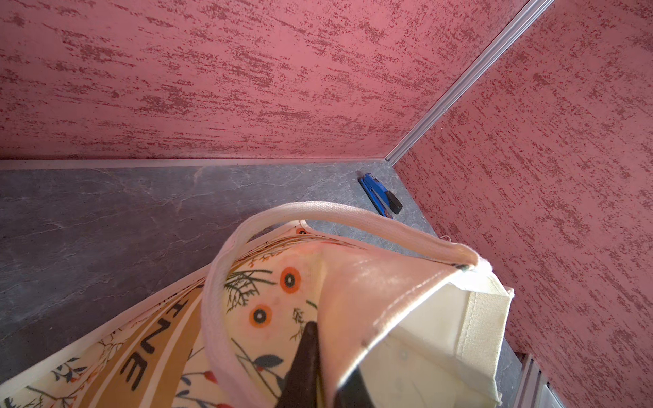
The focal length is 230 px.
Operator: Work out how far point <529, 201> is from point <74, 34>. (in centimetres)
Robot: 96.6 cm
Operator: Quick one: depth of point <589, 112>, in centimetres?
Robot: 55.3 cm
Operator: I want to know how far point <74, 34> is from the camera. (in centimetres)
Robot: 25.9 cm
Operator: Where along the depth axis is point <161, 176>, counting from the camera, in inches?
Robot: 16.1 in
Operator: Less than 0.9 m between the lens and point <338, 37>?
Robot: Yes
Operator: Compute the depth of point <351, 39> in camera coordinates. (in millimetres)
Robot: 422 mm
